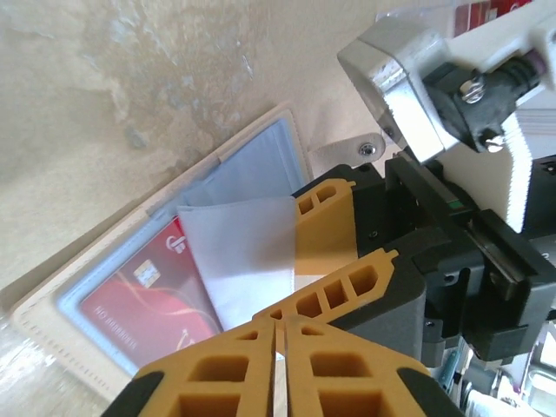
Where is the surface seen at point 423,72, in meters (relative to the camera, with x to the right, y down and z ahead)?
(0.043, -0.038, 0.096)

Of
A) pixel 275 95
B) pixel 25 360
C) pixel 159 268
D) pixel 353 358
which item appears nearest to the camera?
pixel 353 358

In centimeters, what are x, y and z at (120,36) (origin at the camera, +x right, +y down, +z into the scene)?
(-5.7, -6.2, 12.4)

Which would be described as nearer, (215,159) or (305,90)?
(215,159)

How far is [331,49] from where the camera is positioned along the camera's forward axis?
22.0 centimetres

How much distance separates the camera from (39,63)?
107 millimetres

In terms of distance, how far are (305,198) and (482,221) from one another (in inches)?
3.13

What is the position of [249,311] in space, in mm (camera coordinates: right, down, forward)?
(-13, 56, 181)

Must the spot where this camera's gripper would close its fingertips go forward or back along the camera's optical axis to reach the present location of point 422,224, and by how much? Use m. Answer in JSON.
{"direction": "forward", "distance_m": 0.045}

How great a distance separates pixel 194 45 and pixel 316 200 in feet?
0.294

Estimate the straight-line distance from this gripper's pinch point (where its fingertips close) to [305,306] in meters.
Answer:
0.040

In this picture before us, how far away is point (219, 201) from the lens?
0.557 feet

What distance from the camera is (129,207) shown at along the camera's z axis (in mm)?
139

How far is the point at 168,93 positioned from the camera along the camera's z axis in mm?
142

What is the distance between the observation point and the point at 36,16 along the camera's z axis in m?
0.104

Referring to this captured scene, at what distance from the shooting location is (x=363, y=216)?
16.6 centimetres

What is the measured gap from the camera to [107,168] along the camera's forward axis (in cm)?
13.0

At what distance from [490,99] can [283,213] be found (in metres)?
0.095

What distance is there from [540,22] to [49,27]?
0.473ft

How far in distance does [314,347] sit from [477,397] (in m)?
3.526

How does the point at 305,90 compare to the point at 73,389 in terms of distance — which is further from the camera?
the point at 305,90

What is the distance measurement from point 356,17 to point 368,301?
205 mm

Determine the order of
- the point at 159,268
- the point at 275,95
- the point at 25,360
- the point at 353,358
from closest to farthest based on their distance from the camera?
1. the point at 353,358
2. the point at 25,360
3. the point at 159,268
4. the point at 275,95

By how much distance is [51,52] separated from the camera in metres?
0.109

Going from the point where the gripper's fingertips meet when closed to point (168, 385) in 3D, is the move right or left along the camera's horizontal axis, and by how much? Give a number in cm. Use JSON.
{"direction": "left", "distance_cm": 2.0}

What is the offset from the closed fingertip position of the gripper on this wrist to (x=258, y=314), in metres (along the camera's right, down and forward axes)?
(-0.007, 0.011, 0.046)

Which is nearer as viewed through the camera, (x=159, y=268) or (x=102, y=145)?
(x=102, y=145)
